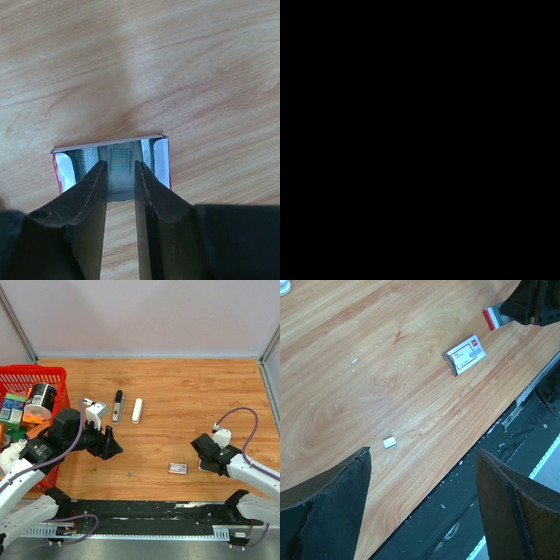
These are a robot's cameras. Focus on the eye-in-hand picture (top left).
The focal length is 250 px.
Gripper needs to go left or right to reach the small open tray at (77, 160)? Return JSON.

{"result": "left"}

